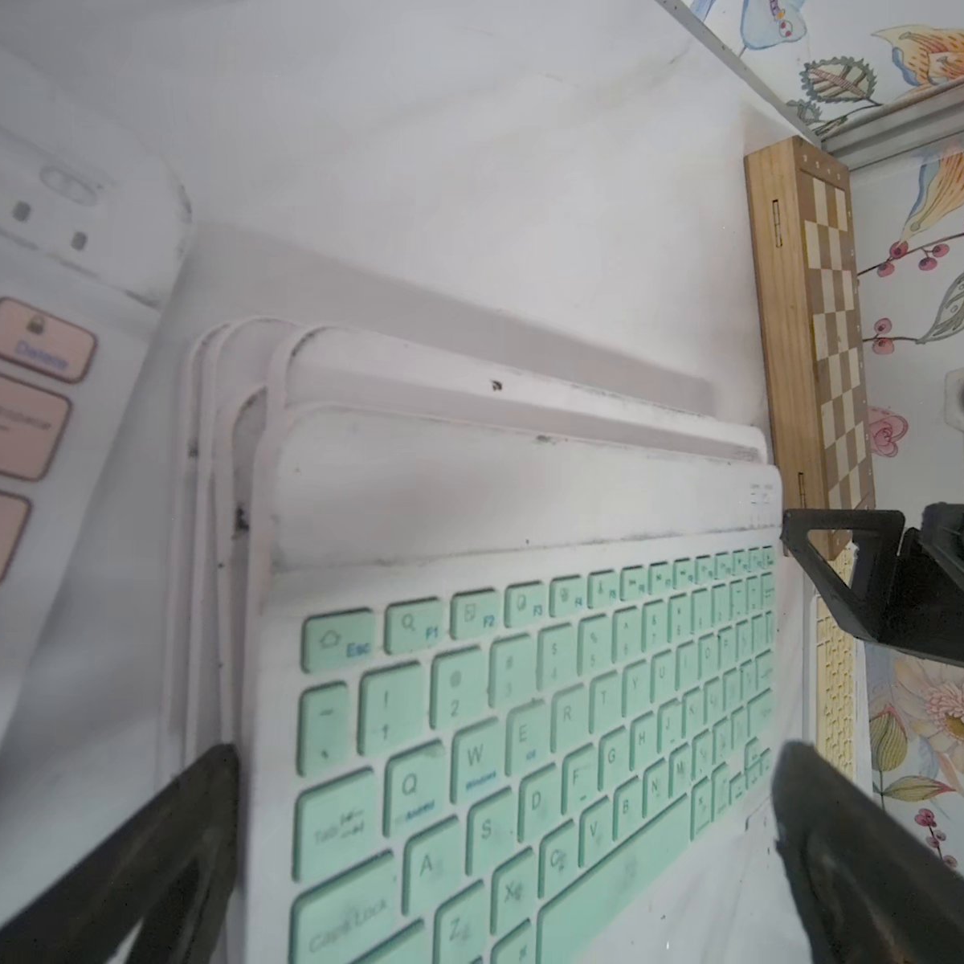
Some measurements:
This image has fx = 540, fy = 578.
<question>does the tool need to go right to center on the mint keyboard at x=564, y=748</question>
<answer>yep</answer>
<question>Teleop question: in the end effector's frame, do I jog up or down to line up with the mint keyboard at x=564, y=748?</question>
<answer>down</answer>
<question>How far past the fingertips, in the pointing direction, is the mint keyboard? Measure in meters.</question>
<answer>approximately 0.032 metres</answer>
